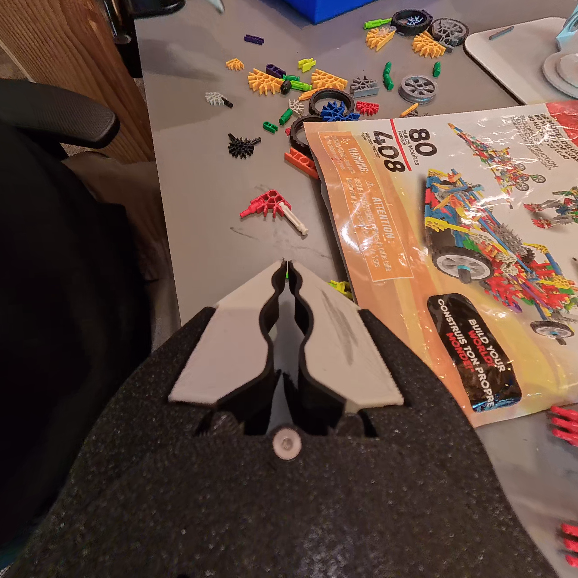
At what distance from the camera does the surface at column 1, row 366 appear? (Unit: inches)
Somewhere near 5.5 inches.
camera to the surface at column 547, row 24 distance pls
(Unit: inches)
Around 11.9 inches.
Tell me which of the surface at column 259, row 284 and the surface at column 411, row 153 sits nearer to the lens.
The surface at column 259, row 284.
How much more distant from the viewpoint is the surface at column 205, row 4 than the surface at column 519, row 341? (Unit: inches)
6.3 inches farther.
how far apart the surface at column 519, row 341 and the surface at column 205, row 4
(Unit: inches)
Close to 19.4 inches.
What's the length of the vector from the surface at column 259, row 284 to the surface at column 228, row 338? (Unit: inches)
~1.4 inches
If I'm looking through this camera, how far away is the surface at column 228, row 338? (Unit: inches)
The surface at column 228, row 338 sits about 3.2 inches away.
